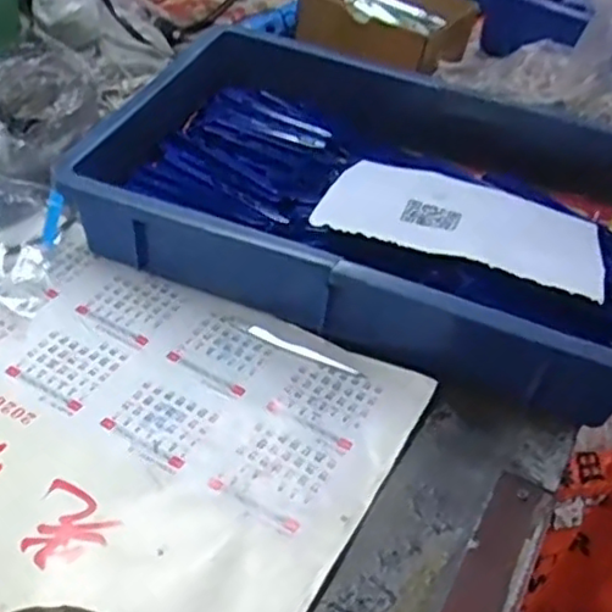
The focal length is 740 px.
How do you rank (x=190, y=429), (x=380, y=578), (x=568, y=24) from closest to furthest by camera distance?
1. (x=380, y=578)
2. (x=190, y=429)
3. (x=568, y=24)

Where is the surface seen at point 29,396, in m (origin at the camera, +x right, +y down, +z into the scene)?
(-0.181, 0.059, 0.470)

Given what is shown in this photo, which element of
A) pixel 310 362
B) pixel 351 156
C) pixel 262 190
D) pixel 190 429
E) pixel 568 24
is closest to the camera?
pixel 190 429

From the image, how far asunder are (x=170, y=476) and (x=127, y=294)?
16.5 centimetres

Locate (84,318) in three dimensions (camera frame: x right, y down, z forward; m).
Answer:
(-0.160, 0.010, 0.526)

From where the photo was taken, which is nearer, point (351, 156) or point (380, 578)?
point (380, 578)

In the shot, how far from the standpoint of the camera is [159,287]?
557 millimetres

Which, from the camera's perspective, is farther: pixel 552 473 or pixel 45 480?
pixel 552 473

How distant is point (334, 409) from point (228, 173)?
22.9 cm

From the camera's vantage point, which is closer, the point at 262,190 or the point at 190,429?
the point at 190,429

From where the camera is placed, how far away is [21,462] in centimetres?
43.2

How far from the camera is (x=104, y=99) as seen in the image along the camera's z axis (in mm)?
690

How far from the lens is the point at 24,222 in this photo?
56.4 centimetres

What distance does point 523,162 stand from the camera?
27.20 inches

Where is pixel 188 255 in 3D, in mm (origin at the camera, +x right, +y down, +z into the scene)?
(-85, -36, 535)

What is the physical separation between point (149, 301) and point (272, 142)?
7.78 inches

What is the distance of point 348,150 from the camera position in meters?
0.687

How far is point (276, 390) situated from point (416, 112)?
33.6 centimetres

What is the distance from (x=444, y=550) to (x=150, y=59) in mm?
537

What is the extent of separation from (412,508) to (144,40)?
52.6 cm

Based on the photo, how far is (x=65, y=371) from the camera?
48.9 centimetres

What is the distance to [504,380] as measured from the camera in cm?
48.5

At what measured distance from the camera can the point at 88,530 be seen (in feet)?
1.328
